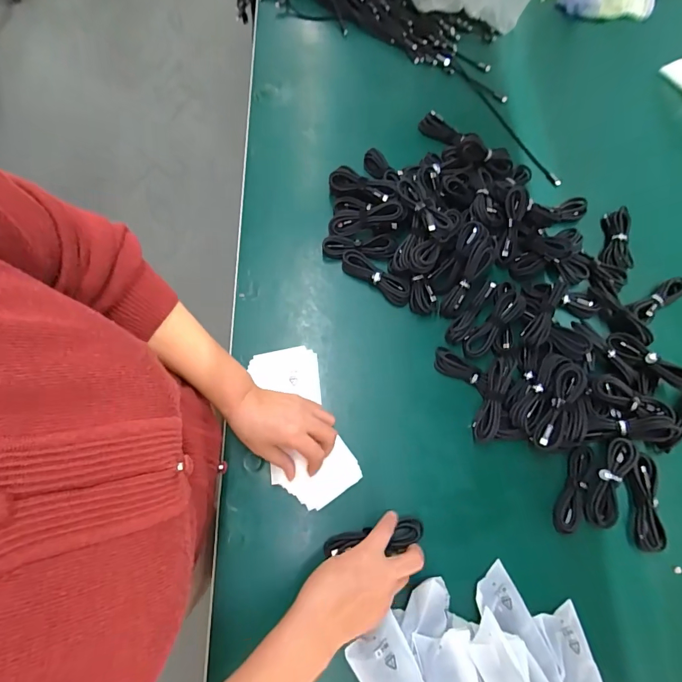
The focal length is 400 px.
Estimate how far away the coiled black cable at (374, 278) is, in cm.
58.2
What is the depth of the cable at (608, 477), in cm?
49.3
